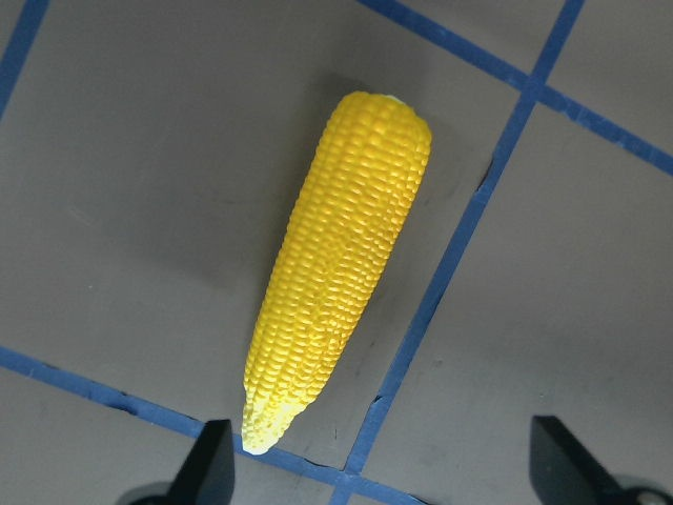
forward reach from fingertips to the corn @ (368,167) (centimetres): 5.8
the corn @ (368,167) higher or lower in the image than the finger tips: higher
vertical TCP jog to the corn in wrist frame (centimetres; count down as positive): -8.9
